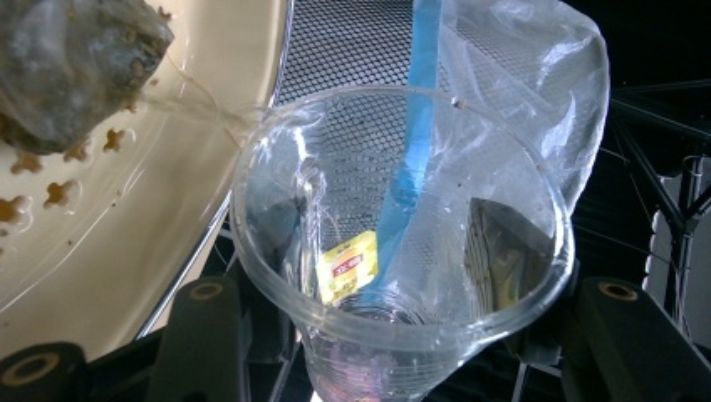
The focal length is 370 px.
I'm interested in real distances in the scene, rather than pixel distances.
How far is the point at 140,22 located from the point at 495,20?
0.657ft

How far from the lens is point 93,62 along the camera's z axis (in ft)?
0.252

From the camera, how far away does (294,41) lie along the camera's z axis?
0.694 feet

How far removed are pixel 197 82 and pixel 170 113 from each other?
1.2cm

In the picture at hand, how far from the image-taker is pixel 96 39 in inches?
3.01

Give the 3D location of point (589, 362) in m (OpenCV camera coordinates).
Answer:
(0.043, 0.030, 0.066)

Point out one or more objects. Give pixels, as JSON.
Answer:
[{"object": "clear plastic cup", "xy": [403, 243]}]

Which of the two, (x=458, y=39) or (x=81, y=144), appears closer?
(x=81, y=144)

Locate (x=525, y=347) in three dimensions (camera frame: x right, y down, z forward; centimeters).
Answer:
(3.6, 3.1, 7.7)

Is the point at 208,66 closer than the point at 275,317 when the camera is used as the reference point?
No

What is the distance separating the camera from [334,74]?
8.28 inches

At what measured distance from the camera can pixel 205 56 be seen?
0.350 feet

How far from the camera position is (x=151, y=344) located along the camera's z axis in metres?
0.065

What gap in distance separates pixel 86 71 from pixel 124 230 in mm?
41

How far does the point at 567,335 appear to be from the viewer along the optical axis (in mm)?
73

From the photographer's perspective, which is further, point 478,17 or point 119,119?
point 478,17

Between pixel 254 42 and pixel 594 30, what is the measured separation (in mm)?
215

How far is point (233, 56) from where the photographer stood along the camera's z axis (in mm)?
109
